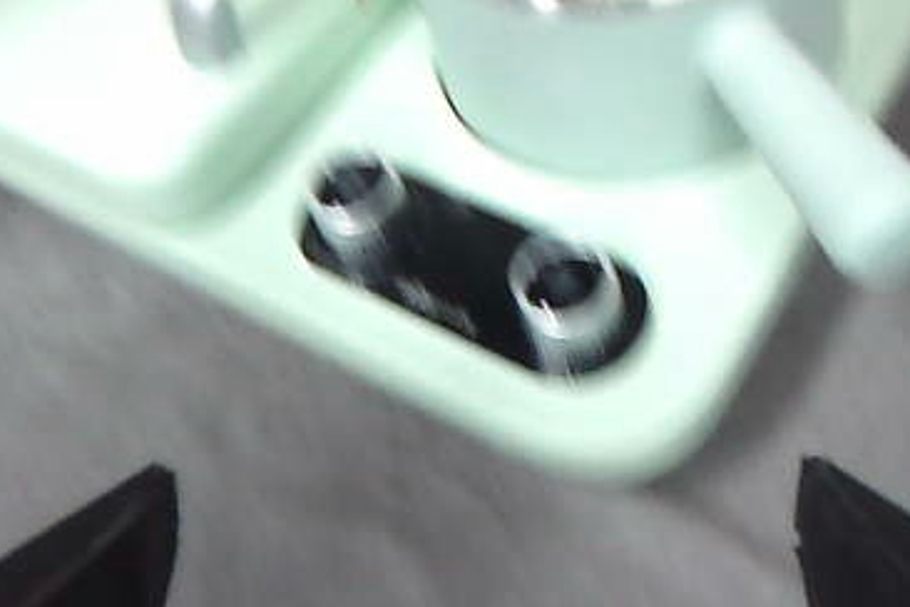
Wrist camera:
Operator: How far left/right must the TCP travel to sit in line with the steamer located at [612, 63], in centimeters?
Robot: 3.9 cm to the right
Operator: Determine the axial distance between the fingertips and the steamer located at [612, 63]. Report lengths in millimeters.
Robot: 235 mm
